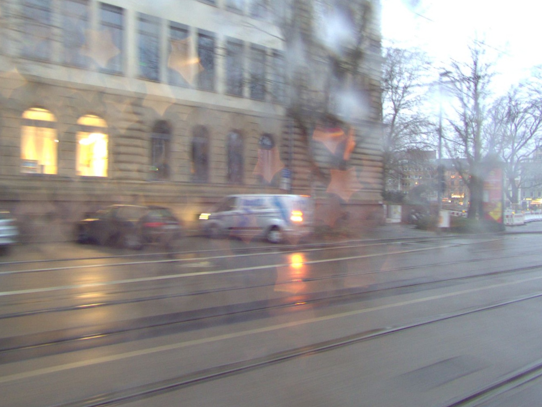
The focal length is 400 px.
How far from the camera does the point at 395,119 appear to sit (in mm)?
52339

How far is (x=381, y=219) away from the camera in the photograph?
29049 mm

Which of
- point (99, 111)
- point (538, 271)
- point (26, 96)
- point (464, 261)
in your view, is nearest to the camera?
point (538, 271)

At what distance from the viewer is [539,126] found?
2359 cm

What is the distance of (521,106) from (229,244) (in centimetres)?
2075

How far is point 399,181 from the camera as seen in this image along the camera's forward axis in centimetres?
3434

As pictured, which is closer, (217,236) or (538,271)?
(538,271)

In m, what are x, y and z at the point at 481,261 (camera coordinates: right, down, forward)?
(5.33, 1.42, 10.85)

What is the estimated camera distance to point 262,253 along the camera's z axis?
16169 mm

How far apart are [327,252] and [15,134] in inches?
562

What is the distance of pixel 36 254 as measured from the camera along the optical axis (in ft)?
34.4

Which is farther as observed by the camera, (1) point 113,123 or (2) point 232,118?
(2) point 232,118

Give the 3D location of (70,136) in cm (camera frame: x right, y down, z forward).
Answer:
(-882, -284, 1674)

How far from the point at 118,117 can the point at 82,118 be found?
160 centimetres

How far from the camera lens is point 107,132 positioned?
17843mm

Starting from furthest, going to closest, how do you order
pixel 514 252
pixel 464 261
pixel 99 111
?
pixel 99 111 > pixel 514 252 > pixel 464 261

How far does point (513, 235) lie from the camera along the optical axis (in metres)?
40.7

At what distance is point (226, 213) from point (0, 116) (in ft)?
32.8

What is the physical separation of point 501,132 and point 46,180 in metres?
26.4

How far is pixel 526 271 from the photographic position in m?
9.48

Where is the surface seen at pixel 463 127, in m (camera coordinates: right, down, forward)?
(11.89, -4.58, 26.32)

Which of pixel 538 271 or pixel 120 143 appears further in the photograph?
pixel 120 143

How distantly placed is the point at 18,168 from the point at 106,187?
365 cm
